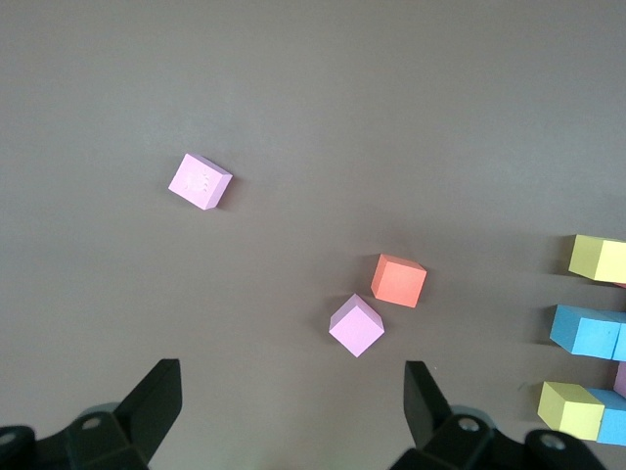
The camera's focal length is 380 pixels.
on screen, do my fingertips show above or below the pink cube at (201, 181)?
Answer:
Below
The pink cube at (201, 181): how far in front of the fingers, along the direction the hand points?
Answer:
40.4 centimeters
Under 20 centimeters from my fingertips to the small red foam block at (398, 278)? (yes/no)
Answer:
No
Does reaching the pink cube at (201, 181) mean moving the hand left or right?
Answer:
Left
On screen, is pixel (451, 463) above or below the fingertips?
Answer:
Below
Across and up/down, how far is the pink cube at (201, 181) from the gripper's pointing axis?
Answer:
16.0 centimeters left; 11.2 centimeters up
